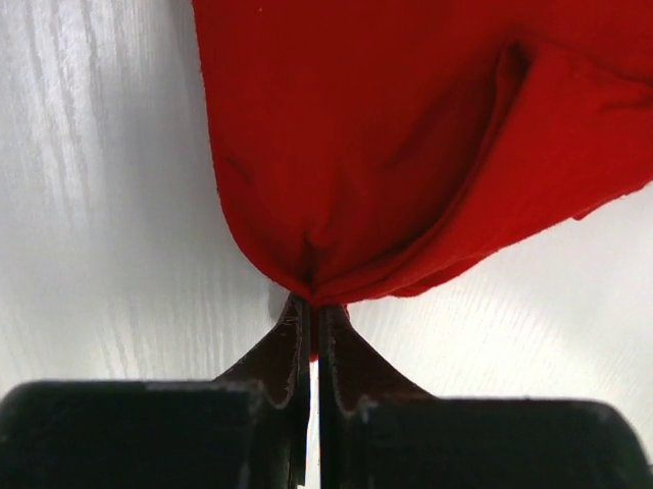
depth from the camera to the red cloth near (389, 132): 5.1 in.
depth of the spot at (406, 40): 4.6 in.
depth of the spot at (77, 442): 1.2 in.
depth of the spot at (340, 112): 4.8 in.
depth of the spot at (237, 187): 4.9 in.
